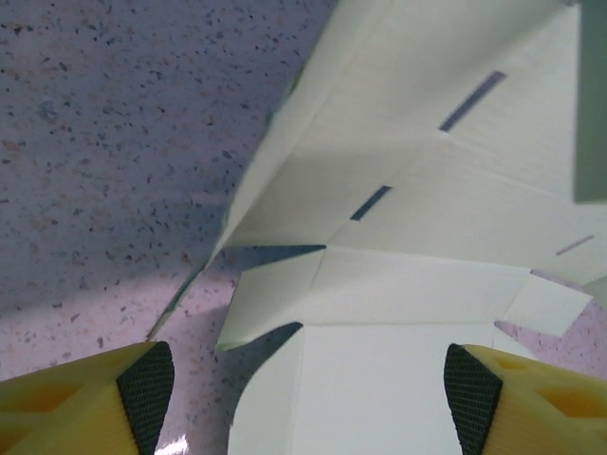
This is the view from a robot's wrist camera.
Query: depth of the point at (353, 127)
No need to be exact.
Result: 10 centimeters
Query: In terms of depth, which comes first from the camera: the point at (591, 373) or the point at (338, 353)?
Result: the point at (338, 353)
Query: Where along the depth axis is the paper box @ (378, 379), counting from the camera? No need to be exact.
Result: 19 centimeters
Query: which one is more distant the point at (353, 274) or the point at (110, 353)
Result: the point at (353, 274)
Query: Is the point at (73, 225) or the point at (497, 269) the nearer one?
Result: the point at (73, 225)
